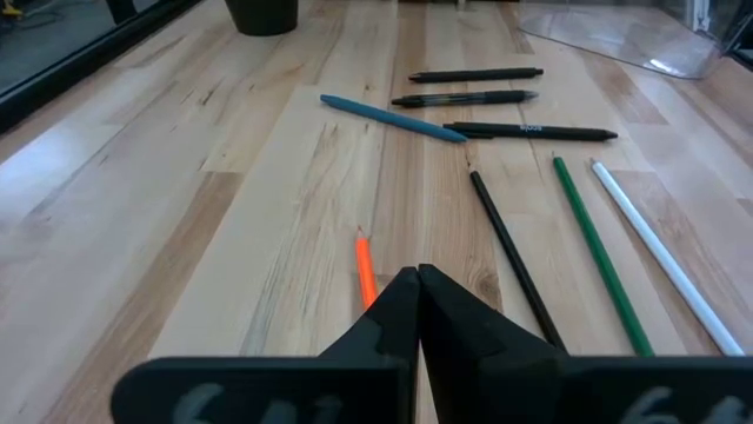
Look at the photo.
What offset, measured in the gripper's frame, separates the fingertips from the green pencil near (631, 324)?
Right by 0.118 meters, then down by 0.063 meters, then forward by 0.067 meters
The black pen near (498, 130), left or right of the fingertips, and how much?
Right by 0.088 meters
Side offset from my fingertips to the dark pencil near (495, 218)?
Right by 0.064 meters
Teleop check: in the wrist view, should I jog up or down to line up with the black pen near (498, 130), and how far?
Up by 0.014 meters
Moving forward 0.064 meters along where it's aimed, does the hand stay short of the dark pencil near (495, 218)? Yes or no?
Yes
